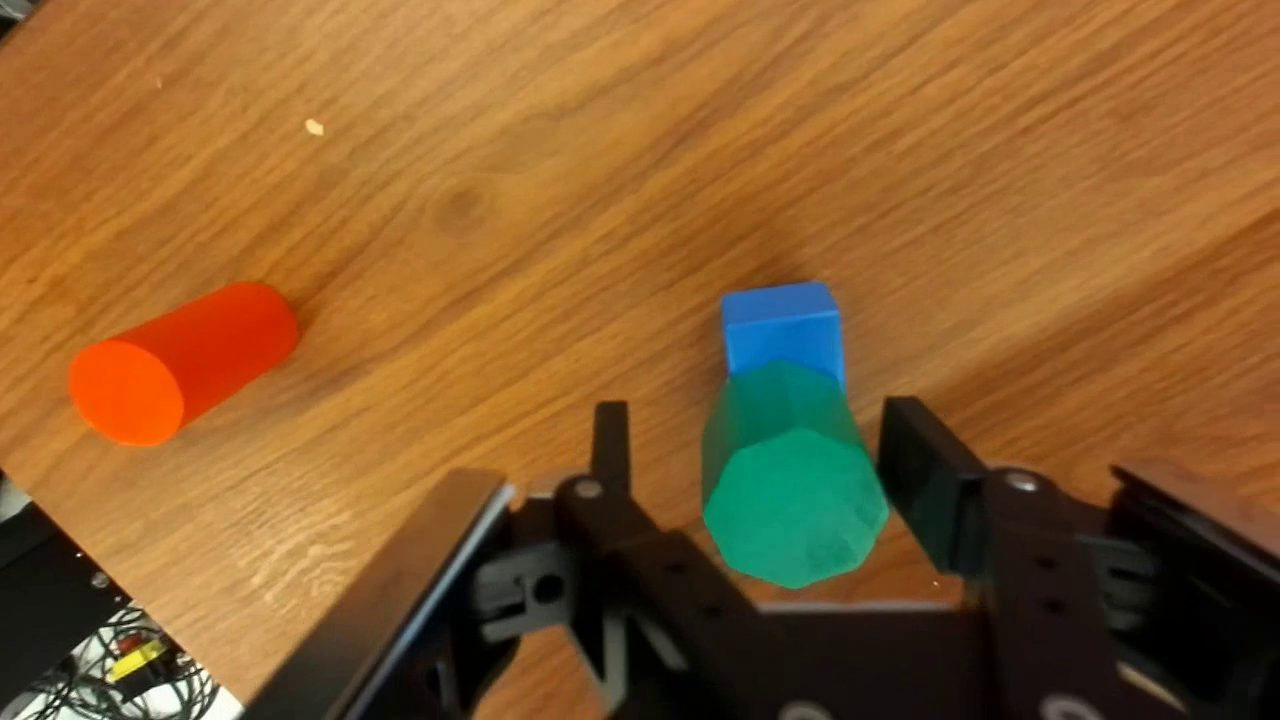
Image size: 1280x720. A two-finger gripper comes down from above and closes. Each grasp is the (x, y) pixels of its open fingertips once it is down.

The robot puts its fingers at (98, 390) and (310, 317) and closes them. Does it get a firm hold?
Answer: Yes

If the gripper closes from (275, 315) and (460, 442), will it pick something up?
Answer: No

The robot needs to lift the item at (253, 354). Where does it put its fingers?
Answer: [[145, 278], [252, 426]]

